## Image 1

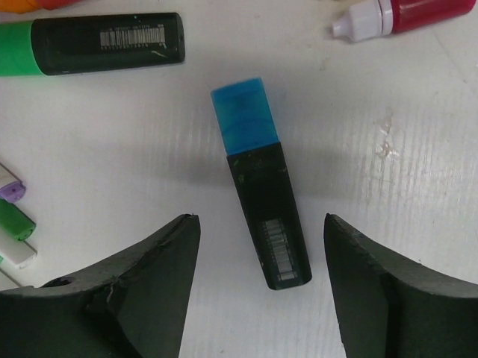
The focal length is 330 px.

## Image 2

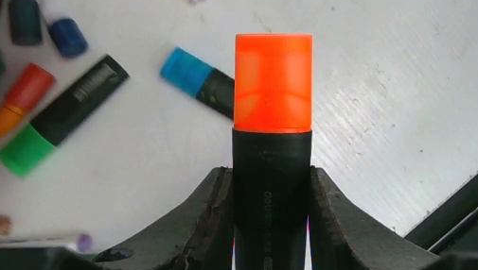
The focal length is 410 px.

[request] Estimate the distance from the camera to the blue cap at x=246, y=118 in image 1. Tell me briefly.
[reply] Estimated at 15.3 centimetres.
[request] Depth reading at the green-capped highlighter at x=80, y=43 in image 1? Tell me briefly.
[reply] Close to 16.6 centimetres.
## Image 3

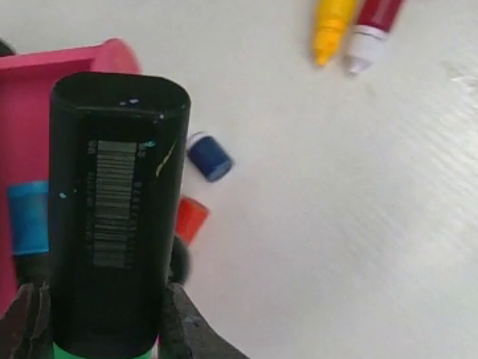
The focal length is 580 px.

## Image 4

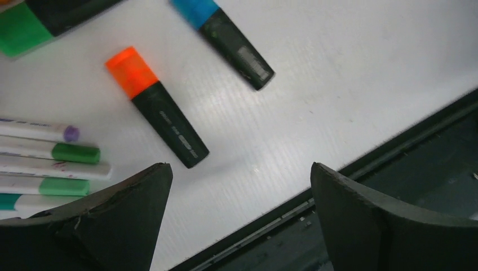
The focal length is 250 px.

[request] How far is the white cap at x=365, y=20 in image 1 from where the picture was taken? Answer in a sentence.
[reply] The white cap at x=365, y=20 in image 1 sits about 13.6 centimetres away.
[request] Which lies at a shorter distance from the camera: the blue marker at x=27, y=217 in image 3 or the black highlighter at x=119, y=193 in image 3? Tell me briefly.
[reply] Looks like the black highlighter.
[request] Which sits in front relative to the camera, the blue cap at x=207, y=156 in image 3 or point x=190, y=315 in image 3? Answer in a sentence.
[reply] That would be point x=190, y=315 in image 3.
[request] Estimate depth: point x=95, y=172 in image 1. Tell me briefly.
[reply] 18.9 centimetres.
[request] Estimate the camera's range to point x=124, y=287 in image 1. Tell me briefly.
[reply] 7.3 centimetres.
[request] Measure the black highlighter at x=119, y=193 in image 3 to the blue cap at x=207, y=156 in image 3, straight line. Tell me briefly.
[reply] About 25.6 centimetres.
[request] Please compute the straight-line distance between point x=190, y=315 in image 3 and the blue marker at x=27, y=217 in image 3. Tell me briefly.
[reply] Just about 14.4 centimetres.
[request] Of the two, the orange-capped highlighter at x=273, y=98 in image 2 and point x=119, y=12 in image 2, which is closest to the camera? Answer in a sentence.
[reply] The orange-capped highlighter at x=273, y=98 in image 2 is closest.
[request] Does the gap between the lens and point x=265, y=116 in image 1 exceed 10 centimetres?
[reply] yep
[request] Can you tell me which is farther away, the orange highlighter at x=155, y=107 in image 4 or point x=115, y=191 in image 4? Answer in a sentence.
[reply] My answer is the orange highlighter at x=155, y=107 in image 4.
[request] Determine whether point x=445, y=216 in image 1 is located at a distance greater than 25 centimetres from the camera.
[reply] nope
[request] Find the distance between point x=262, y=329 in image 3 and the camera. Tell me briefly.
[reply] 37.2 centimetres, roughly.
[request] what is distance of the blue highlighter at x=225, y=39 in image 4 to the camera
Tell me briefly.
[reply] Close to 20.3 centimetres.
